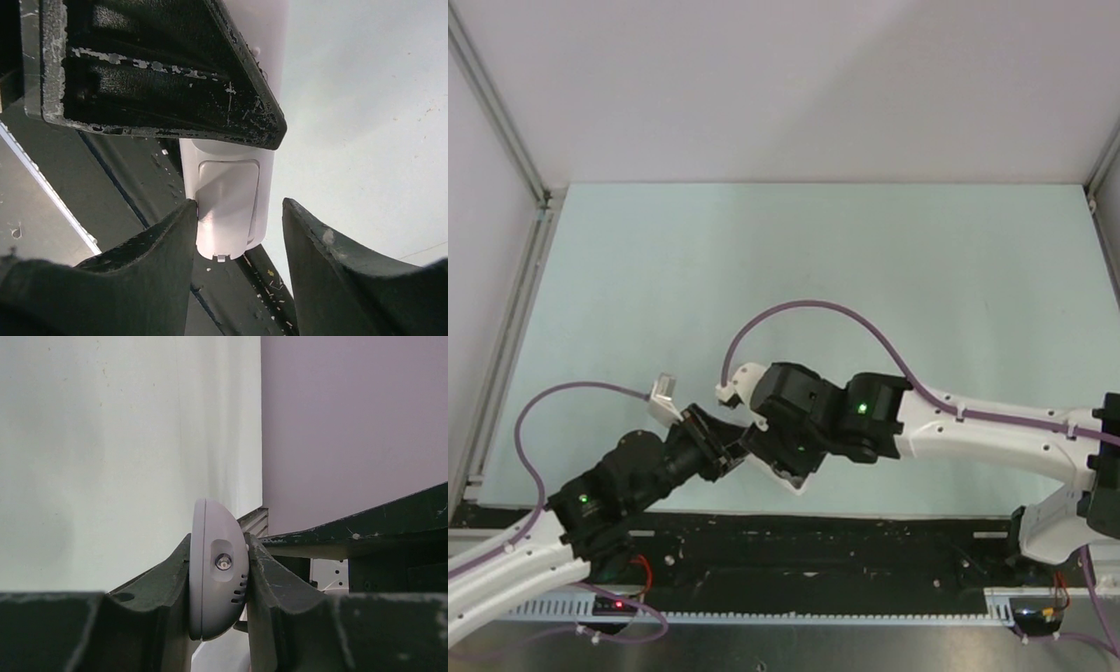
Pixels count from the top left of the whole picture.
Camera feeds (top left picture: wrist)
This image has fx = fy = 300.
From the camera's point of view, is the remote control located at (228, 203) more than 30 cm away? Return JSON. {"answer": false}
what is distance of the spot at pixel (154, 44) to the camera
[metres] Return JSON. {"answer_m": 0.09}
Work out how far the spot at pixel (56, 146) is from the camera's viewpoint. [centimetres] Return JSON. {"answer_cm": 29}
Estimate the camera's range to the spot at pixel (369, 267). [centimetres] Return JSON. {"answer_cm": 6}
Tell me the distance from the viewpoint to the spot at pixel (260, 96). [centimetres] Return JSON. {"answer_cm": 11}
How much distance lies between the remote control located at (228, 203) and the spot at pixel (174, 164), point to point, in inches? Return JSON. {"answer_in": 6}
